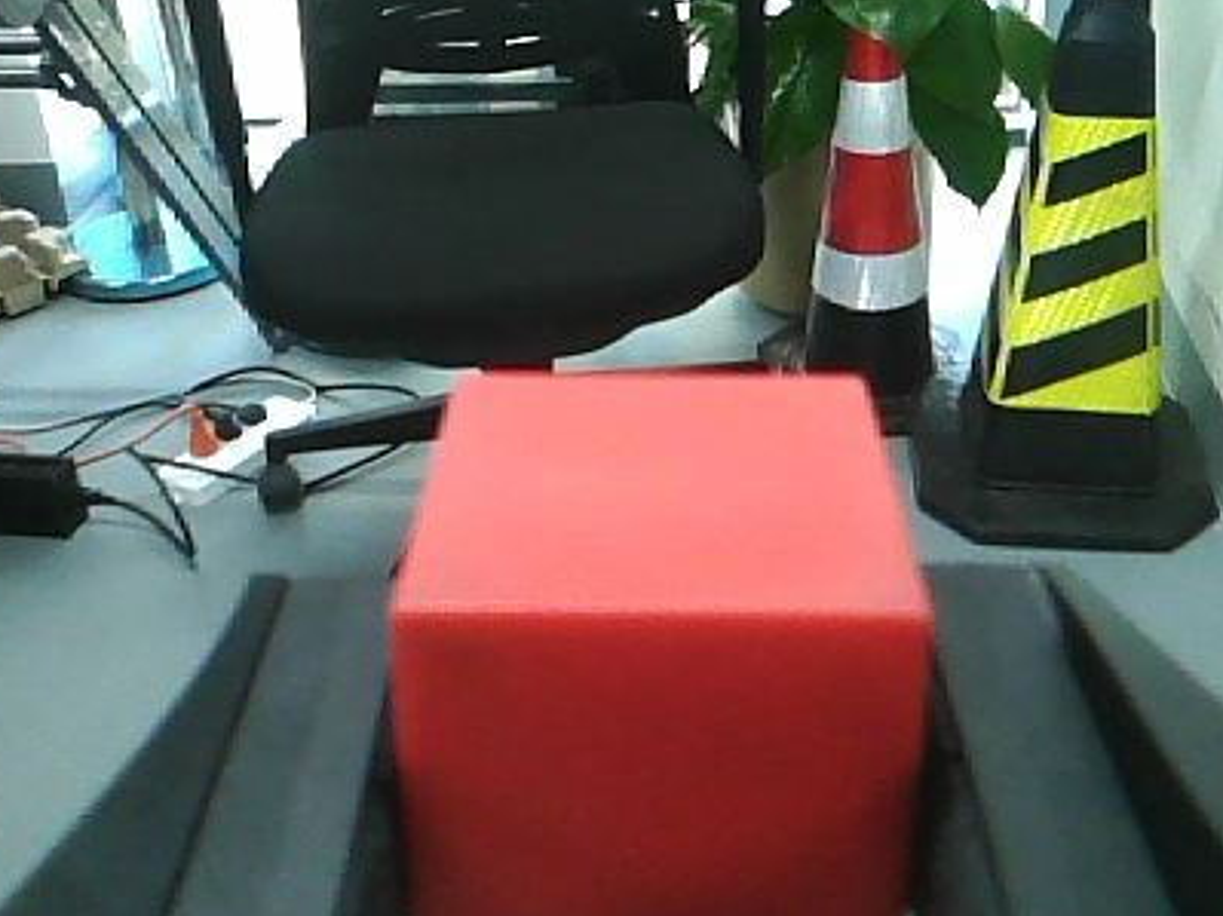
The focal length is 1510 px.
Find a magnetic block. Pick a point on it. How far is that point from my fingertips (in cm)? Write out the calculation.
Where the fingertips would meet: pixel (642, 633), depth ≈ 12.0 cm
Magnetic block: pixel (663, 617), depth ≈ 8.5 cm
Ahead = object depth - fingertip depth = 8.5 - 12.0 = -3.5 cm
Right of the fingertips ≈ 0.1 cm
Down from the fingertips ≈ -1.0 cm
Straight-line distance = √(ahead² + right² + down²) = √((-3.5)² + 0.1² + (-1.0)²) = 3.6 cm
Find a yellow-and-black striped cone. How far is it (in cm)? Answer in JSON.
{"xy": [1059, 445], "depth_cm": 171.4}
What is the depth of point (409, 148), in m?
1.64
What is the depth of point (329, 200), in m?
1.52
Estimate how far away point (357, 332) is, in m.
1.36
